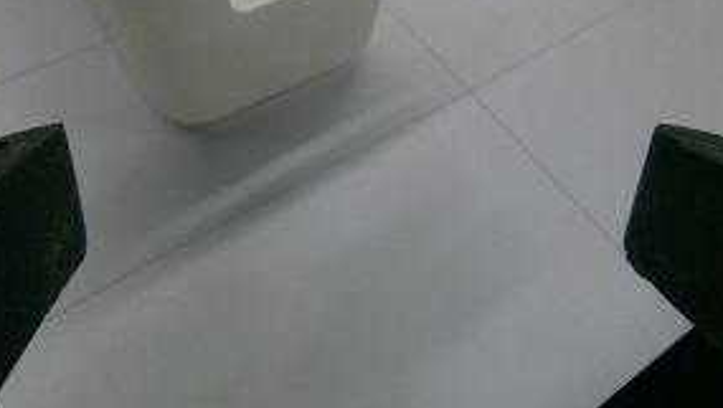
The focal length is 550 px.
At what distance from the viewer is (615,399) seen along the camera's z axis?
0.548ft

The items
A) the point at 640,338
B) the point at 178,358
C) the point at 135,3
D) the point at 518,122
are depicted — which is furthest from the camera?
the point at 518,122

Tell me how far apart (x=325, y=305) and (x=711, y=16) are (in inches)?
8.57

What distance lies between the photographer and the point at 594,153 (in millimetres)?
209

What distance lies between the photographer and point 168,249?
0.169 m

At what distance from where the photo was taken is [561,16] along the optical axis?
24.2 cm

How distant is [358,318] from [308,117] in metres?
0.076

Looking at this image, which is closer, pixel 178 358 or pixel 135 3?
pixel 135 3

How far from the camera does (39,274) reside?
75 mm

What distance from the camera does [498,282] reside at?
18.0cm

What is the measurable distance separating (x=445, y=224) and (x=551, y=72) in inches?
3.39

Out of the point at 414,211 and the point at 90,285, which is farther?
the point at 414,211

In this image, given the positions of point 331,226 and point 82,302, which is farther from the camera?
point 331,226

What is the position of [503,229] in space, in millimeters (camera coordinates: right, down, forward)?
(47, 8, 189)

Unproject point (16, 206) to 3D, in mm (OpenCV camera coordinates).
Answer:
(-46, 0, 70)

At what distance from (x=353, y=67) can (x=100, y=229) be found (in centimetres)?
11.0

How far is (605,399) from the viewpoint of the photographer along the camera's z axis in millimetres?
167

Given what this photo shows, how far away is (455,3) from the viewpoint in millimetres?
238

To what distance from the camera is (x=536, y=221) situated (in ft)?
0.630

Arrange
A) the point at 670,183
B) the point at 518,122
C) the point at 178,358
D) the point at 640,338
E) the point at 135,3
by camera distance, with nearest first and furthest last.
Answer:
the point at 670,183 → the point at 135,3 → the point at 178,358 → the point at 640,338 → the point at 518,122

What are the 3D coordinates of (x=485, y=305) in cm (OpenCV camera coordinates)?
(3.8, 3.1, 17.5)

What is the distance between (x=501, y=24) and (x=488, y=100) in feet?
0.140

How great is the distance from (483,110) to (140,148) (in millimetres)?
126
